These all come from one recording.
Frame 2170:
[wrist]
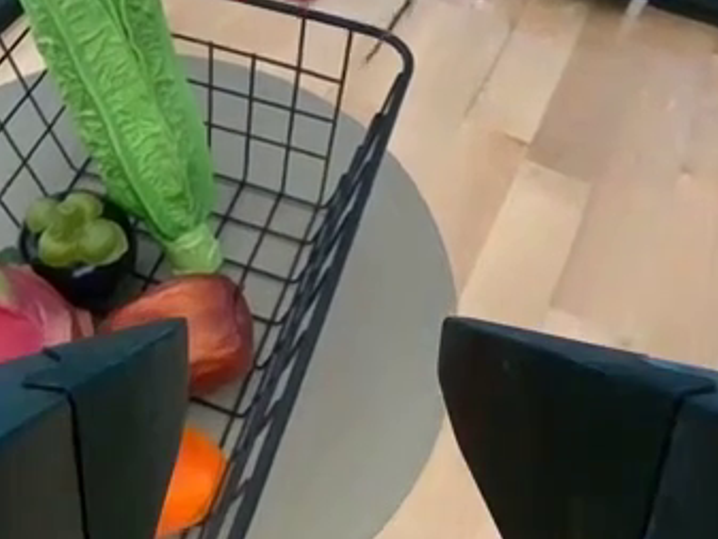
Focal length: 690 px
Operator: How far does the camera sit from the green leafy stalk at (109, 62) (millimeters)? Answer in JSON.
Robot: {"result_mm": 310}
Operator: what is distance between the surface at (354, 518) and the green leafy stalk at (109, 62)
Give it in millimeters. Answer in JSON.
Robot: {"result_mm": 246}
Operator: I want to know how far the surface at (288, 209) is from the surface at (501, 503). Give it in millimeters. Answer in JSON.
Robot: {"result_mm": 348}
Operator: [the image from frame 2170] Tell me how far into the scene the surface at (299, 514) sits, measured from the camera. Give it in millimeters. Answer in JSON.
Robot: {"result_mm": 331}
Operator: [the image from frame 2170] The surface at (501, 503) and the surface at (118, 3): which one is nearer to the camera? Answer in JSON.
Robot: {"result": "surface at (501, 503)"}
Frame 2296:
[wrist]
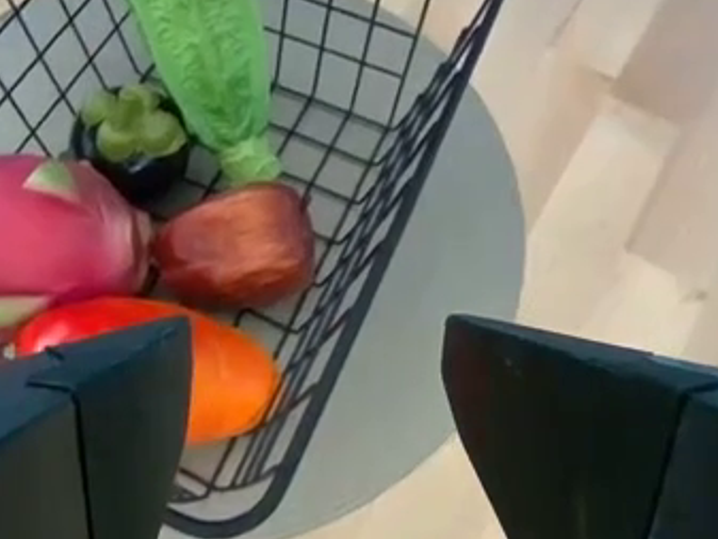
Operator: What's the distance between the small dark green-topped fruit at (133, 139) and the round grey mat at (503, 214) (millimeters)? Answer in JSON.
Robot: {"result_mm": 211}
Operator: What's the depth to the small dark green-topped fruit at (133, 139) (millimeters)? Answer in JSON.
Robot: {"result_mm": 300}
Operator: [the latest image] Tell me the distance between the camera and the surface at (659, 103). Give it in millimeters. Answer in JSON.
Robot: {"result_mm": 462}
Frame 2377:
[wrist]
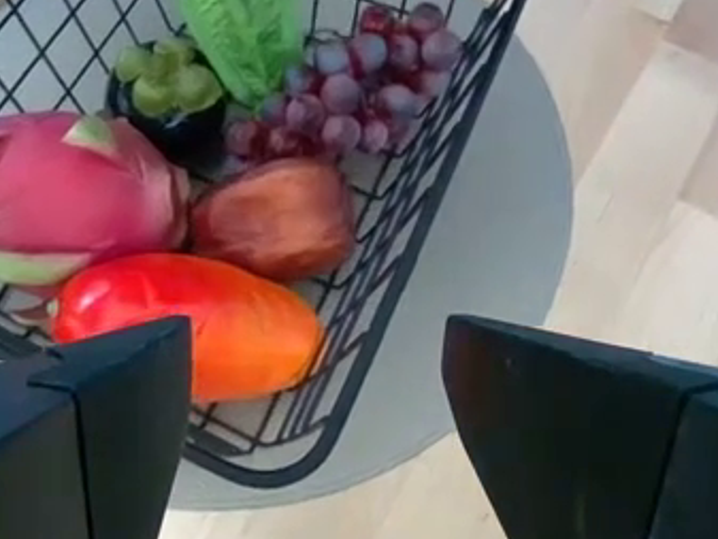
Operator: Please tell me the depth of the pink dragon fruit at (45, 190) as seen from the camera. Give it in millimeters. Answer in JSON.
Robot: {"result_mm": 233}
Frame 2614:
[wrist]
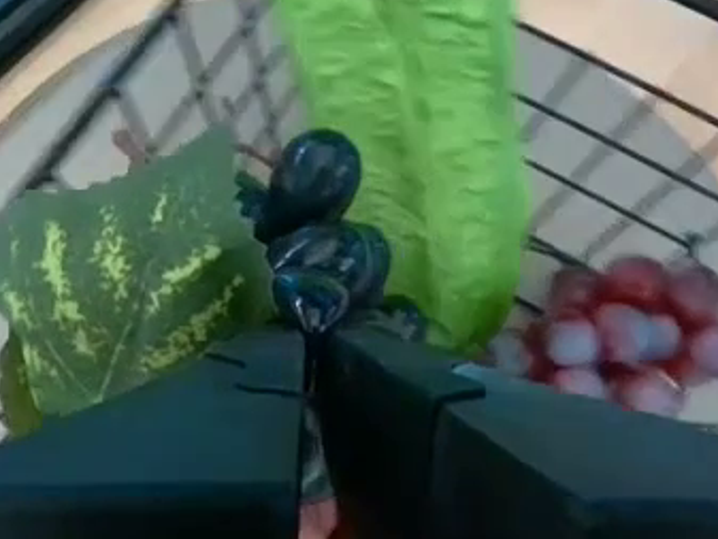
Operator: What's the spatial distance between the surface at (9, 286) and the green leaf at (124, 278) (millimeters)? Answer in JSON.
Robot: {"result_mm": 19}
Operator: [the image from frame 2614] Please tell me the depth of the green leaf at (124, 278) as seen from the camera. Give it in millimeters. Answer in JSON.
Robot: {"result_mm": 87}
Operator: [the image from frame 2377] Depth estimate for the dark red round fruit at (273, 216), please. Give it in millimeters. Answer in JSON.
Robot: {"result_mm": 284}
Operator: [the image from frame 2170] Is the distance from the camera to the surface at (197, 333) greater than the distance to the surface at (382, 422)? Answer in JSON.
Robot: {"result": false}
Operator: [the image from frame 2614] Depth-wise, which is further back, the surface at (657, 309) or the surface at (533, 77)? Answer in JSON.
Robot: {"result": "surface at (533, 77)"}
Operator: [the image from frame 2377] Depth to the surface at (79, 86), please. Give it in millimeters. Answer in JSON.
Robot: {"result_mm": 387}
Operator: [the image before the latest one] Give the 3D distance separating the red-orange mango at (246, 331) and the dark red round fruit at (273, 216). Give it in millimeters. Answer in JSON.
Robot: {"result_mm": 57}
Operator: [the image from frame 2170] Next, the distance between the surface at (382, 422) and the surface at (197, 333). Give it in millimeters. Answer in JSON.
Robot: {"result_mm": 117}
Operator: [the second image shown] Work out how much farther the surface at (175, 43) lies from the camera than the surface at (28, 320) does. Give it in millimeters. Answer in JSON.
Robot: {"result_mm": 67}
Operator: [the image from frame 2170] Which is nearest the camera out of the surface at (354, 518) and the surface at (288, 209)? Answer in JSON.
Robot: {"result": "surface at (354, 518)"}
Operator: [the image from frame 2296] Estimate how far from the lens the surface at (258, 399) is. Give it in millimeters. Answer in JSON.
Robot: {"result_mm": 271}
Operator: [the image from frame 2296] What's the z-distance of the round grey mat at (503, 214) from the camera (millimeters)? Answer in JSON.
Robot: {"result_mm": 403}
